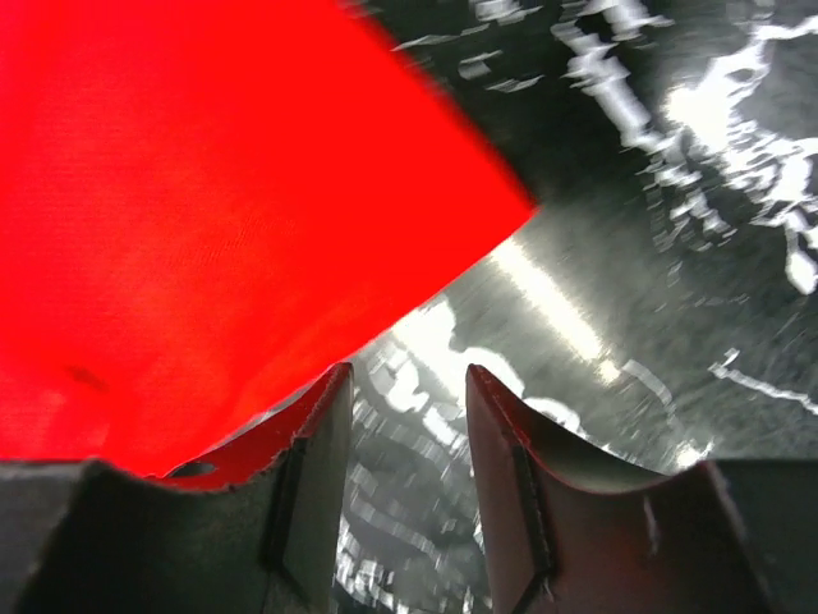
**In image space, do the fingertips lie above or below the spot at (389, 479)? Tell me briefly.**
In the picture, the fingertips are above the spot at (389, 479).

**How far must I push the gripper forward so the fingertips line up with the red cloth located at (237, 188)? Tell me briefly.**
0.112 meters in the pointing direction.

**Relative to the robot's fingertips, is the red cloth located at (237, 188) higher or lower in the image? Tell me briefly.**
In the image, the red cloth located at (237, 188) appears higher than the robot's fingertips.

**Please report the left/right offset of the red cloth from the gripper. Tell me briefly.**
0.080 meters to the left, roughly.

